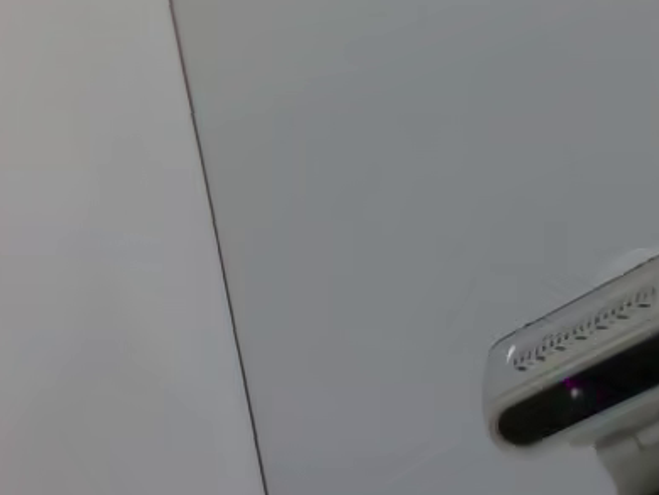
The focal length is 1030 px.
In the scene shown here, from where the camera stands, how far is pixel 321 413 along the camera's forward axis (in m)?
0.814

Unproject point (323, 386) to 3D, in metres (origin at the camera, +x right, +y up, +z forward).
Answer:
(-0.005, -0.111, 0.816)

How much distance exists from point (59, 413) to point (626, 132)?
1.486 ft

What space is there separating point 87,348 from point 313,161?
0.279 meters

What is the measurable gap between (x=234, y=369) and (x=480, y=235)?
0.223 m

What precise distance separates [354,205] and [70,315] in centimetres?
27.3

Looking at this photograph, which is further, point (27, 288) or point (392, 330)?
point (392, 330)

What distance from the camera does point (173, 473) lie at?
697 millimetres

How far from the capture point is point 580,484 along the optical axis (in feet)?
2.436

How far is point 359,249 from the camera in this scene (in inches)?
32.45

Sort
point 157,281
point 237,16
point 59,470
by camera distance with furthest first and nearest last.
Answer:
1. point 237,16
2. point 157,281
3. point 59,470

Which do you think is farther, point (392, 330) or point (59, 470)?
point (392, 330)

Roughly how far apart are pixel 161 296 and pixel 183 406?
0.081 metres

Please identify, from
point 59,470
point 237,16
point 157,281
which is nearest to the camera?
point 59,470

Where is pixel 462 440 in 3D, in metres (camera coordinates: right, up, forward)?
(0.101, -0.147, 0.775)

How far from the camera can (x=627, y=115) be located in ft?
2.537

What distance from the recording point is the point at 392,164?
825mm

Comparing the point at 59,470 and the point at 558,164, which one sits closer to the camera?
the point at 59,470

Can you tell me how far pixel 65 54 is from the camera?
2.358ft

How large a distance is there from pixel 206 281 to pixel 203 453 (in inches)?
5.76

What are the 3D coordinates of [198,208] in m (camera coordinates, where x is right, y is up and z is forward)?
(-0.106, 0.031, 0.846)

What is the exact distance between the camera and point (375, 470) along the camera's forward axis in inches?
31.21

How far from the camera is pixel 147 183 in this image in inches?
30.62
